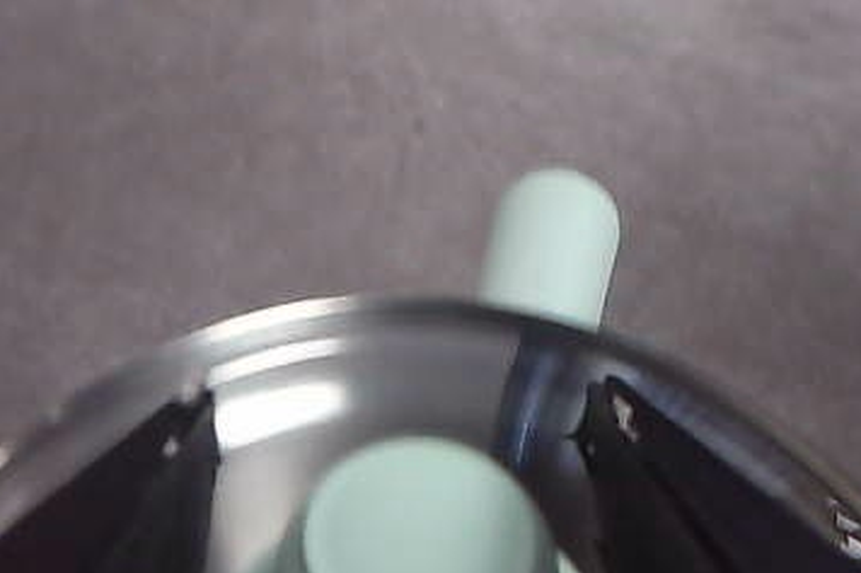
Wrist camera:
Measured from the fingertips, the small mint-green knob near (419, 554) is 1.4 cm away.
